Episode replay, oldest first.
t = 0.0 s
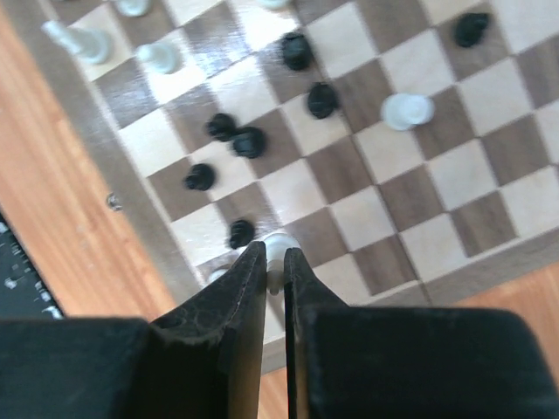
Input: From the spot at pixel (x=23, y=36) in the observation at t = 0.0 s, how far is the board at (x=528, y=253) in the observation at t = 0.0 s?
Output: 12.2 inches
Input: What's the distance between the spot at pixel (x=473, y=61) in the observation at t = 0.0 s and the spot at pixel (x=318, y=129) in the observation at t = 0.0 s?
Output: 3.4 inches
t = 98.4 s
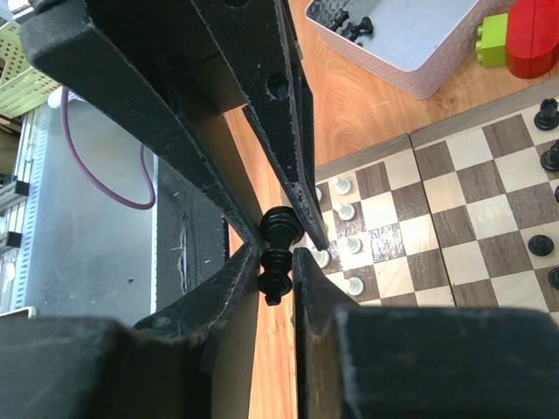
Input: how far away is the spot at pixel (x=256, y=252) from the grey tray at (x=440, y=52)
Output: 11.7 inches
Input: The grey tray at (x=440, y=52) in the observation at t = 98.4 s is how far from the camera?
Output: 13.0 inches
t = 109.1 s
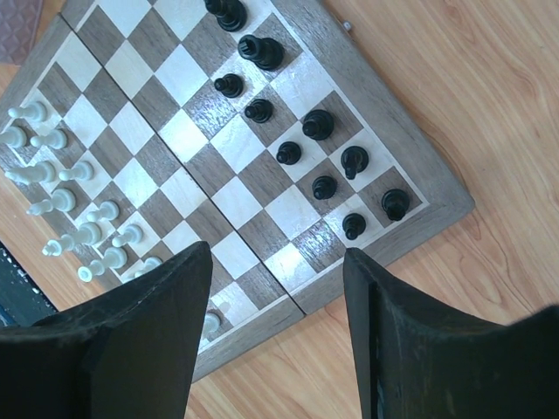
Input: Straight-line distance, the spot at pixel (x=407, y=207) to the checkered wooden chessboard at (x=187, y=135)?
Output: 6.3 inches
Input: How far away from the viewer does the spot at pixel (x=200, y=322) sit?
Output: 5.2 inches
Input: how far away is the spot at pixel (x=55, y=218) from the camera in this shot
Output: 13.0 inches
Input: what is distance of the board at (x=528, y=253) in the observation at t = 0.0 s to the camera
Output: 8.1 inches
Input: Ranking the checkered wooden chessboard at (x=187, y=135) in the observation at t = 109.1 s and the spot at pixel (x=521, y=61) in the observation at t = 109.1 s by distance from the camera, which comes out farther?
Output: the checkered wooden chessboard at (x=187, y=135) in the observation at t = 109.1 s
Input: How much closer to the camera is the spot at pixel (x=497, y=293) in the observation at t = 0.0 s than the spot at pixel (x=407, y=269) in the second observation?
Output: 3.0 inches
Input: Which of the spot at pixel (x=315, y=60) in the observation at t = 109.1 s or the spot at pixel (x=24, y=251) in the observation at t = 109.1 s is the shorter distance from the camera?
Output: the spot at pixel (x=315, y=60) in the observation at t = 109.1 s
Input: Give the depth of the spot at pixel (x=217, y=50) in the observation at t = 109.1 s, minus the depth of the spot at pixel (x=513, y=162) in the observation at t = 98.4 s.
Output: -1.6 inches
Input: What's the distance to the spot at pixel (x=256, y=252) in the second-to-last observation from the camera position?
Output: 5.2 inches
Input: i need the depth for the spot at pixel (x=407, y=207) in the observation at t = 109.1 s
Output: 9.3 inches
